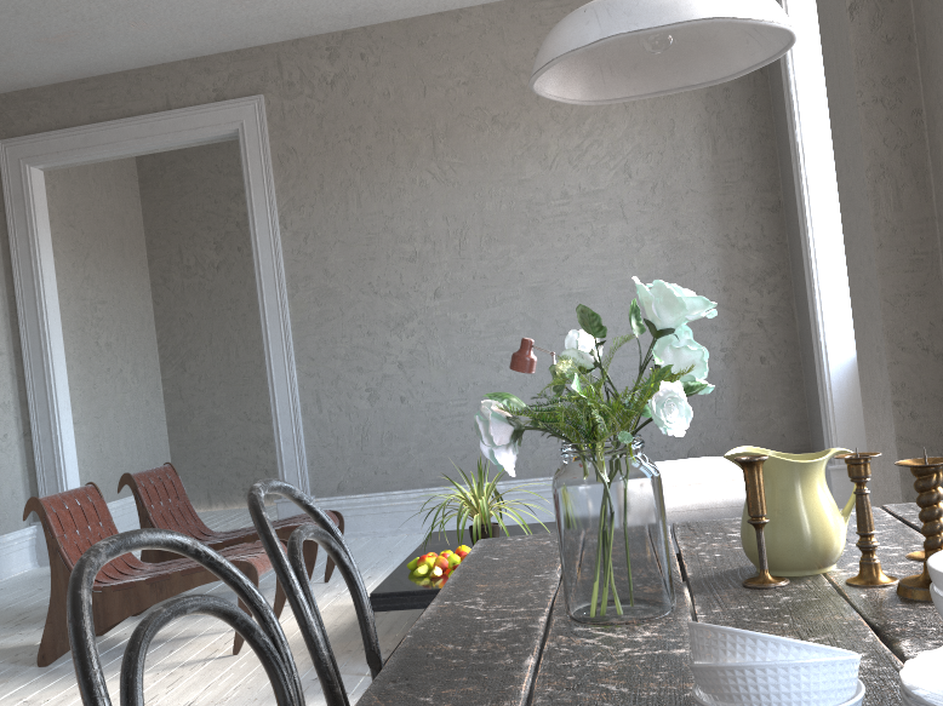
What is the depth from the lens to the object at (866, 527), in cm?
134.4
